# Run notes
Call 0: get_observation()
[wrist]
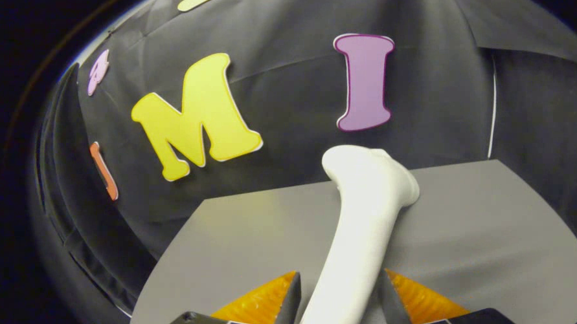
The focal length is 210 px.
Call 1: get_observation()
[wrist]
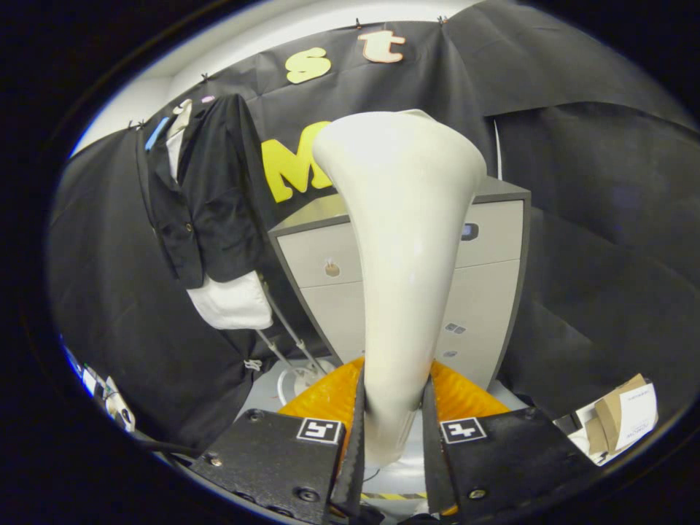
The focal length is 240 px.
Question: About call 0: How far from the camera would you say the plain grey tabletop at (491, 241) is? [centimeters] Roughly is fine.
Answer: 9 cm

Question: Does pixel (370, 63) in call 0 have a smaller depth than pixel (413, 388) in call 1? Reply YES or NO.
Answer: NO

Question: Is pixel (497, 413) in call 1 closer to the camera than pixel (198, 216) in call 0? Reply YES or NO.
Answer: YES

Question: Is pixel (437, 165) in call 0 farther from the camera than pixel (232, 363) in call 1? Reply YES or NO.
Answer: YES

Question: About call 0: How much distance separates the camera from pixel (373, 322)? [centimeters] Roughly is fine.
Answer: 8 cm

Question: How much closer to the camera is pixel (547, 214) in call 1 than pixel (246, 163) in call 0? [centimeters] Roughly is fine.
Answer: 32 cm

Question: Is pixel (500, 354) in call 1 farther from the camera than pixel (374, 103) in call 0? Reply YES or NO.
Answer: NO

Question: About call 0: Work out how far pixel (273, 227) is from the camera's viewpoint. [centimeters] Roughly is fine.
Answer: 22 cm

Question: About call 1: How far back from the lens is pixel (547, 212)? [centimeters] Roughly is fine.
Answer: 21 cm

